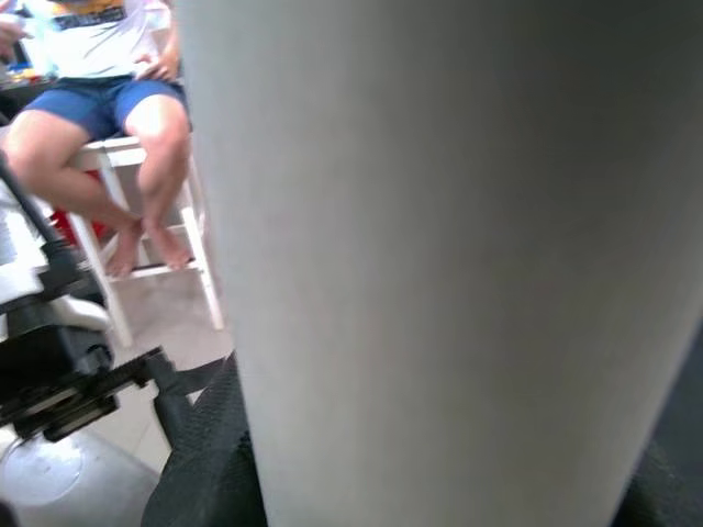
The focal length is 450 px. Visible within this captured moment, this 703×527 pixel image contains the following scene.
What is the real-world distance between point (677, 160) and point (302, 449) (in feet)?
0.184

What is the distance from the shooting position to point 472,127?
0.040 metres

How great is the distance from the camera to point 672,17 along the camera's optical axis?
3.9 centimetres

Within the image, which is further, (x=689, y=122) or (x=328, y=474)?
(x=328, y=474)

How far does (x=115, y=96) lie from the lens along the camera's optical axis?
47.20 inches

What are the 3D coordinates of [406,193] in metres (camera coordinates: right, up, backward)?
(0.005, 0.007, -0.043)

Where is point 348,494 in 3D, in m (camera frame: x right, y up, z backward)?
(0.000, -0.033, -0.063)

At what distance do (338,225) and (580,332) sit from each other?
0.096 ft

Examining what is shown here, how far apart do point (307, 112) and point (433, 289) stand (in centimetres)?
2.2

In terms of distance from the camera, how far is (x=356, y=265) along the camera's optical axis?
0.048 metres

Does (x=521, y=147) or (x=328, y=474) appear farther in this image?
(x=328, y=474)

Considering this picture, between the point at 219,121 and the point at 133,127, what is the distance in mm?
1317

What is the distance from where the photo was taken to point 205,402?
7.0cm

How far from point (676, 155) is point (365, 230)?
0.031 m

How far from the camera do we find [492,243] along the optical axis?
4.4cm

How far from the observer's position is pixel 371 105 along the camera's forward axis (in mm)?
41

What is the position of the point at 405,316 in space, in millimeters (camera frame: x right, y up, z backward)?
(6, -6, -48)

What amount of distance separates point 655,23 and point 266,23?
35 mm

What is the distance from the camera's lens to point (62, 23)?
1119 mm

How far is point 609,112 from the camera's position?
0.133 feet
